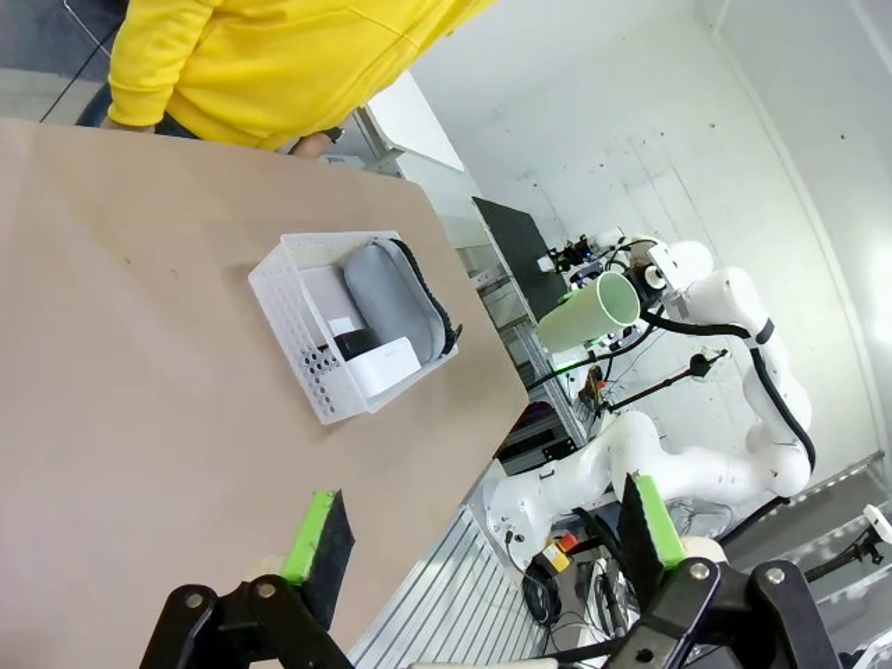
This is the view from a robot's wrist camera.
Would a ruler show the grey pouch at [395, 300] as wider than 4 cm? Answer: yes
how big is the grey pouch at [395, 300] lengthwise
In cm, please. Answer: 18.2 cm
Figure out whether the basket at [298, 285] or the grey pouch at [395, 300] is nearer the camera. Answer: the basket
